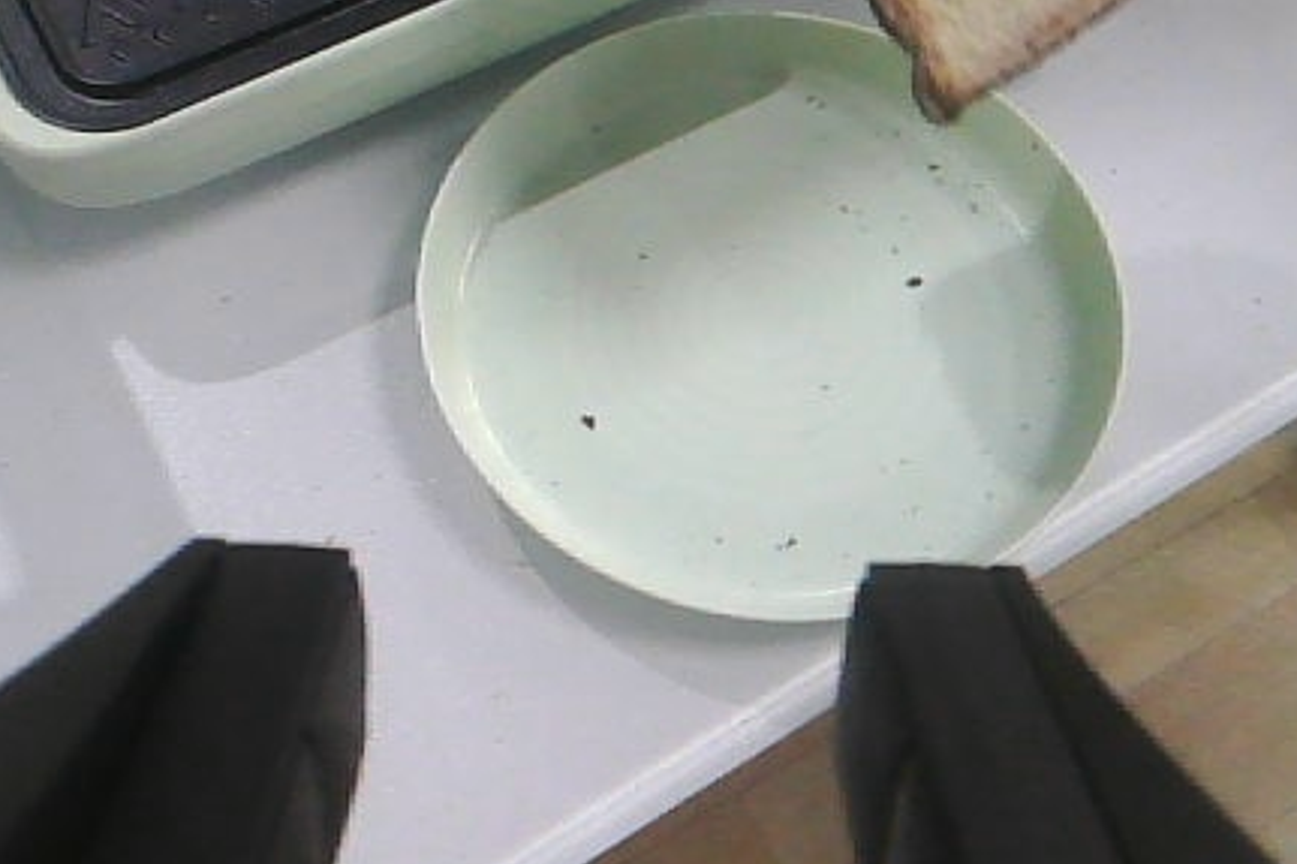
### Would the round pale green plate at (774, 335) go between two walls 82 millimetres apart?
no

